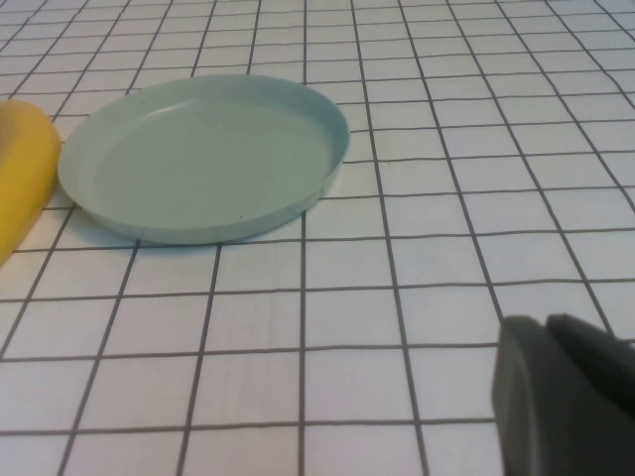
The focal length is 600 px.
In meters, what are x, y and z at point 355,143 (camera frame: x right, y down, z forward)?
(0.030, -0.080, 0.445)

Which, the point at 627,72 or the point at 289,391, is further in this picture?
the point at 627,72

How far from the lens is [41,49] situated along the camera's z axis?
1.989ft

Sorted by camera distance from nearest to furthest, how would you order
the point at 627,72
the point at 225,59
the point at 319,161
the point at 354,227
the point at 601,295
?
1. the point at 601,295
2. the point at 354,227
3. the point at 319,161
4. the point at 627,72
5. the point at 225,59

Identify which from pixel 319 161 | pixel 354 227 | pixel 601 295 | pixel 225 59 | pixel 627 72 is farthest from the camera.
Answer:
pixel 225 59

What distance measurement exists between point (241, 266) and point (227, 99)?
19.8 centimetres

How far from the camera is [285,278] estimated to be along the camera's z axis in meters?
0.338

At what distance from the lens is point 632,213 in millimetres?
368

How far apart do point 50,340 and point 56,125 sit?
23.9 cm

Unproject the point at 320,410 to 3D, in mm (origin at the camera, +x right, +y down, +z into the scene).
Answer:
(2, 72, 271)

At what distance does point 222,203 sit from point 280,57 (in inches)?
9.37

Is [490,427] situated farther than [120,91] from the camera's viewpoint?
No

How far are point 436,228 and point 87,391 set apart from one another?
21.2 cm

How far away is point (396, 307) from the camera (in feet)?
1.039

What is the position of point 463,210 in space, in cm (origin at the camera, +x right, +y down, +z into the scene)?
(9.3, -2.5, 37.7)

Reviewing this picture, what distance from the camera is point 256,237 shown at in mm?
366

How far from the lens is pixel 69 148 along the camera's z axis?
1.374 ft

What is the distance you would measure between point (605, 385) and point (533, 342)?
0.015 metres

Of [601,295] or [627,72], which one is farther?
[627,72]

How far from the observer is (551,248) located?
0.347 metres

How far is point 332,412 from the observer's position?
0.886ft

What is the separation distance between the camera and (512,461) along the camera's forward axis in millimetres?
108

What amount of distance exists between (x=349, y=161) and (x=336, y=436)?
22.0 centimetres
